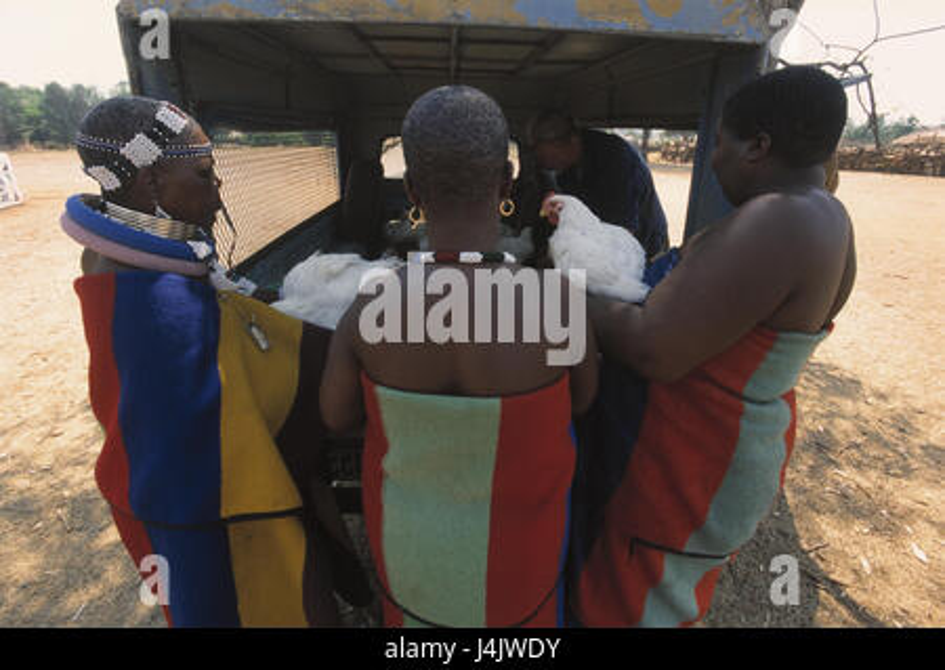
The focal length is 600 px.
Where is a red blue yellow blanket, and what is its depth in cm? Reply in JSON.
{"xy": [211, 444], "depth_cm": 95.0}
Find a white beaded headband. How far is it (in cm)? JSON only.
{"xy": [141, 148], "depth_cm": 95.0}
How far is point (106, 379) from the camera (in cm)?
93.0
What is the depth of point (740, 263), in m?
0.851
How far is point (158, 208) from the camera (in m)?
0.982
